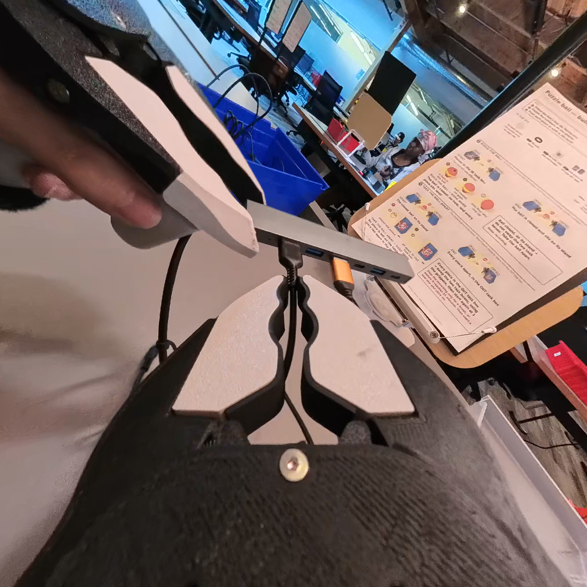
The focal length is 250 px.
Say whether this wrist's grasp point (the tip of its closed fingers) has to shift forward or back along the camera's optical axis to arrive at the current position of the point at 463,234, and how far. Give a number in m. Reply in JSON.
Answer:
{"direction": "forward", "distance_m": 0.281}

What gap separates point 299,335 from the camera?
14.15 inches

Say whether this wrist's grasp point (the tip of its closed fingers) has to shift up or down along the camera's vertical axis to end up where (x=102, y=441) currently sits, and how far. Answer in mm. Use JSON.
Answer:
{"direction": "down", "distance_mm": 43}

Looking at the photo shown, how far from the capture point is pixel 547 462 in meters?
2.608

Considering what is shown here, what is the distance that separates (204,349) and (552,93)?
72.2 centimetres

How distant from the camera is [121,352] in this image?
21.1cm

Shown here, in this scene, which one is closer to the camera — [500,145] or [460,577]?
[460,577]

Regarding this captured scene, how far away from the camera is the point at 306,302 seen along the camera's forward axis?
105 mm

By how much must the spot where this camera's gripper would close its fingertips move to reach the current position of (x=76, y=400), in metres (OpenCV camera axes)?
(-0.155, 0.084, 0.031)

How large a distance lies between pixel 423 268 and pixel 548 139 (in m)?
0.310

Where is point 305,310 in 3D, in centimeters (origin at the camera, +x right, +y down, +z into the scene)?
(0.5, 0.7, 10.1)

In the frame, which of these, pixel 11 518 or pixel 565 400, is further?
pixel 565 400

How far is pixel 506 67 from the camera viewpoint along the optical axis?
465.6 centimetres

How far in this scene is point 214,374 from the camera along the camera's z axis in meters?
0.073

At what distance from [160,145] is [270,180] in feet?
1.185

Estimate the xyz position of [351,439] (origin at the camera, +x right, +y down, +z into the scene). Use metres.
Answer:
(0.014, 0.034, 0.058)

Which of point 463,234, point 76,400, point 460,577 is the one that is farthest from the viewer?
point 463,234

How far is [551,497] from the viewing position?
0.346 m

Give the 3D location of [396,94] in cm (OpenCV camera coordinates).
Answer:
(66.1, -127.3, 157.9)

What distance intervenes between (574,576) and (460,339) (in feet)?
0.995

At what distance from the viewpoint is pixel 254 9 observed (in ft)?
13.877

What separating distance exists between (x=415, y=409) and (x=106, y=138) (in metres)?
0.129

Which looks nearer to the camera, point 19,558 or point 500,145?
point 19,558

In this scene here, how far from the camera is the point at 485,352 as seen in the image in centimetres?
39.5

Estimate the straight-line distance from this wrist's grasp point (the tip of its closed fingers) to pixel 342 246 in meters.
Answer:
0.045

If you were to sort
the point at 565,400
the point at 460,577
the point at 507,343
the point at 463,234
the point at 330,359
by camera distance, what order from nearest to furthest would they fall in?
the point at 460,577 → the point at 330,359 → the point at 507,343 → the point at 463,234 → the point at 565,400

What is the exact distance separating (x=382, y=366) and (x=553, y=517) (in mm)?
522
